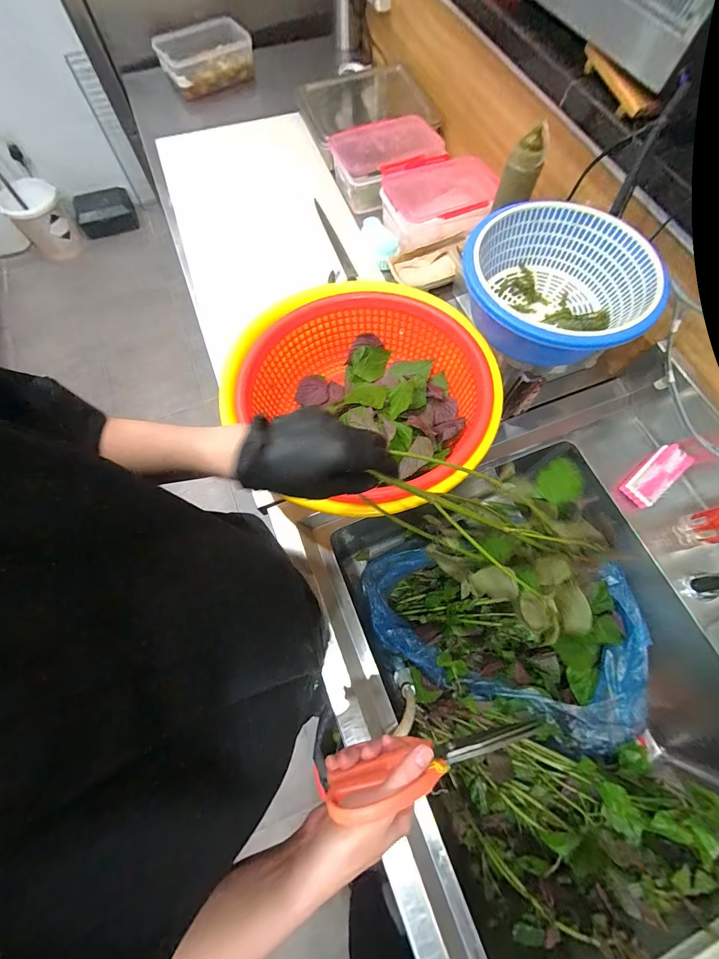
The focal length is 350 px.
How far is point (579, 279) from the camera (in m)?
0.51
